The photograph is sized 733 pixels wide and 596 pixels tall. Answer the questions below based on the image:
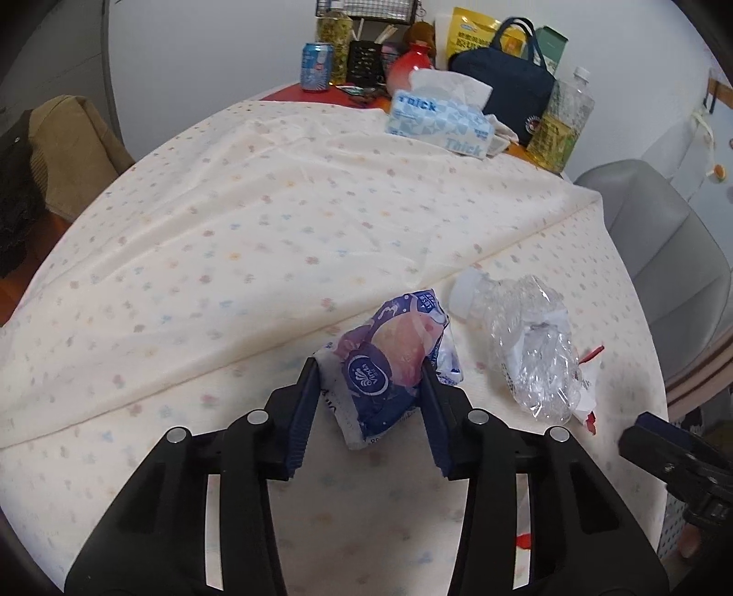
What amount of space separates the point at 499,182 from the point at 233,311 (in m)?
0.31

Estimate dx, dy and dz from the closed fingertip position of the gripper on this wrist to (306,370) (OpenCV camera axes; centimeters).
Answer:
(-2.4, -0.4, -2.3)

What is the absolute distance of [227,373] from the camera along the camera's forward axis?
131 mm

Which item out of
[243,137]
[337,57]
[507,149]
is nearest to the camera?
[243,137]

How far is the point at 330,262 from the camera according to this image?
18.3 cm

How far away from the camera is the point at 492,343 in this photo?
0.13m

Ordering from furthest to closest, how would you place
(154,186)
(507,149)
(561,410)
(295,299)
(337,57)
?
(337,57) → (507,149) → (154,186) → (295,299) → (561,410)

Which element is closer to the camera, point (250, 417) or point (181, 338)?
point (250, 417)

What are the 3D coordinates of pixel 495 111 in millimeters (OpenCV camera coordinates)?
(257, -362, 431)

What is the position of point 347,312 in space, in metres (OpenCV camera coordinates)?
(-0.011, 0.011, 0.160)

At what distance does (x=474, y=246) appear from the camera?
0.675 feet

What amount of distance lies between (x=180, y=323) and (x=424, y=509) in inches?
6.50

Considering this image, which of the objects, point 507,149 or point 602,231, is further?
point 507,149

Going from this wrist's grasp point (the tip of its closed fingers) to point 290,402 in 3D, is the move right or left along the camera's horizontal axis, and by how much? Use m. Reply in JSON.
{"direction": "left", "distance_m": 0.025}

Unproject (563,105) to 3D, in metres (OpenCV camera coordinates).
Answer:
(0.351, -0.336, 0.324)

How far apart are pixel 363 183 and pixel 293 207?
2.97 inches

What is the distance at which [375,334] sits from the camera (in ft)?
0.39

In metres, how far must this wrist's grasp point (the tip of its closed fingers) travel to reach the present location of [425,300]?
0.04

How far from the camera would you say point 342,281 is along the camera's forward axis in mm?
170

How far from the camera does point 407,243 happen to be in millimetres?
203

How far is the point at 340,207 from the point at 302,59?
0.47 m

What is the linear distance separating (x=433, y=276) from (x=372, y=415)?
0.11 metres

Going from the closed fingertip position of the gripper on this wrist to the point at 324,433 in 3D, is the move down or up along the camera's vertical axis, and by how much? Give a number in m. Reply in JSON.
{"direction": "down", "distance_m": 0.032}

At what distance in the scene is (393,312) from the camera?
5.04 inches

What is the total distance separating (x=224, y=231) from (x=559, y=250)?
32.2 cm

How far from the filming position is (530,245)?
0.24 meters
